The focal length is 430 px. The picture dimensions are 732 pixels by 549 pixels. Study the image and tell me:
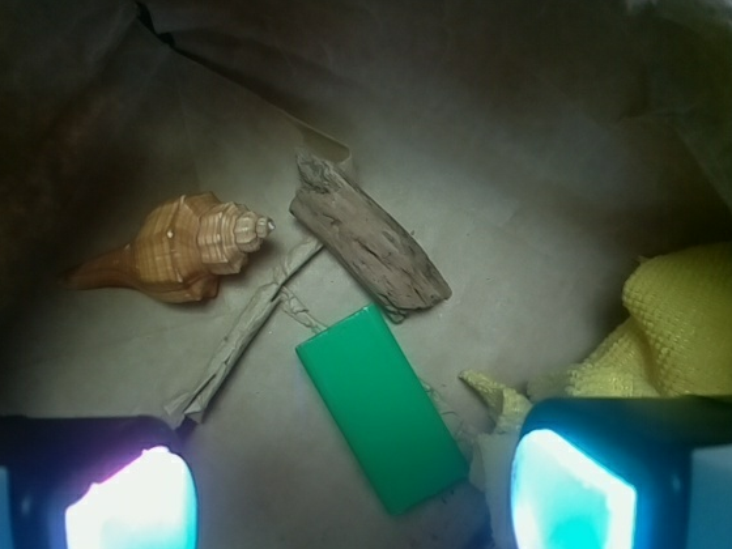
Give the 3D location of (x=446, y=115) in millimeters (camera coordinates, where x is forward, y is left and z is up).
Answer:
(142, -26, 51)

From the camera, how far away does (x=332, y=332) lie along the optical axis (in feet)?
0.438

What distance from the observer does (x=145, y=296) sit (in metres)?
0.145

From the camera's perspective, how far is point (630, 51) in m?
0.093

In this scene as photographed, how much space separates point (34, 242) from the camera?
0.475 ft

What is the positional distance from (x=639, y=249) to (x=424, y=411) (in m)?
0.086

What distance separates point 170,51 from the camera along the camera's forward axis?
155 mm

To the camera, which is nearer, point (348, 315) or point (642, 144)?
point (642, 144)

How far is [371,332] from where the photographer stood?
134mm

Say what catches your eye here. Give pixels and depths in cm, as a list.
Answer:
- tan spiral seashell (179,246): 12.1 cm
- yellow woven cloth (686,326): 10.7 cm

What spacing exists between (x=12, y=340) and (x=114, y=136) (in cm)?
8.5

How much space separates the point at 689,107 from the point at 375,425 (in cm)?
11.2

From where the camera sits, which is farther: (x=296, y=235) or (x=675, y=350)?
(x=296, y=235)

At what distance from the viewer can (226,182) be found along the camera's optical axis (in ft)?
0.495

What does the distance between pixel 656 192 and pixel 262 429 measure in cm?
14.0

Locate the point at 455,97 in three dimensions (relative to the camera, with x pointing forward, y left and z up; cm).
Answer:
(13.6, -2.8, 5.5)

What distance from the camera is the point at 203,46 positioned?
15.0cm
